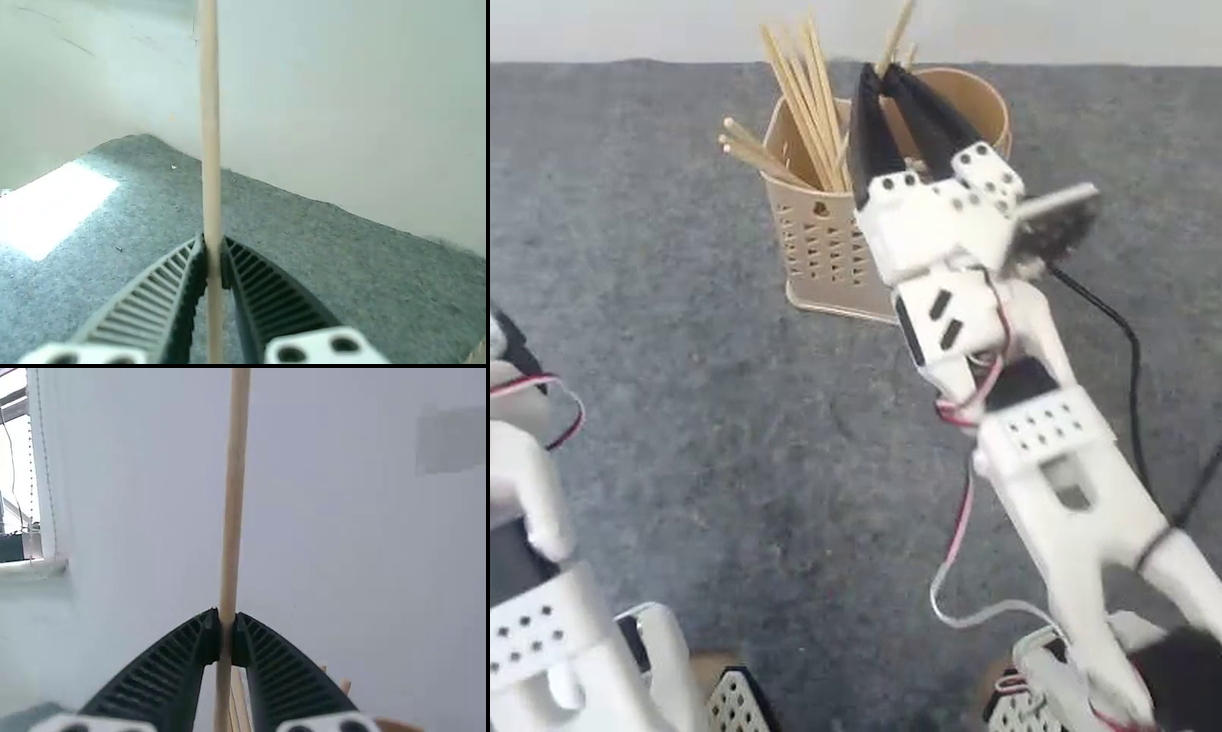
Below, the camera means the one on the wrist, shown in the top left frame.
The spot at (291, 116) or the spot at (261, 351), farther from camera?
The spot at (291, 116)
How far into the scene is the pale wall @ (342, 91), counting from the camera? No need to be exact.
40 cm
What distance separates the spot at (331, 20) from the camera? No need to be exact.
37 cm
Is the spot at (237, 48) at a shallower depth than the spot at (396, 63)?
No
I need to know if the spot at (282, 79) is closer than 18 cm to the camera.
No
Checking: how far is the spot at (171, 339) from my camera right now? No need to be exact.
8 cm
Based on this photo, what's the distance between the spot at (171, 339) and the pale wall @ (342, 91)? No need to be exact.
38 cm
